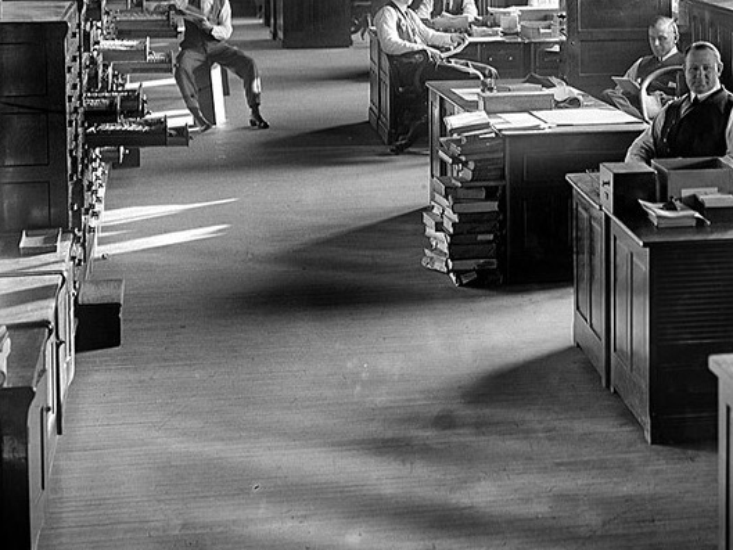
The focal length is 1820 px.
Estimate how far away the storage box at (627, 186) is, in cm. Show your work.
Endpoints: (598, 189), (657, 189)
True size ~ 25.4 cm
Apparent size = 657 - 598 = 59 px
Distance from the camera = focal length * true size / apparent size = 1820 * 25.4 / 59 = 783.5 cm
